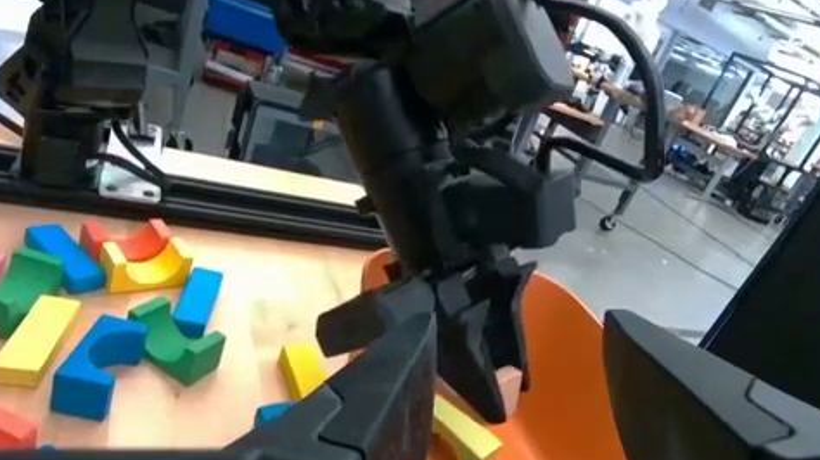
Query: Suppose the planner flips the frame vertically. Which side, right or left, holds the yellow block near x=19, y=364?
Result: left
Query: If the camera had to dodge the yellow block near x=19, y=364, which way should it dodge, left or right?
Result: right
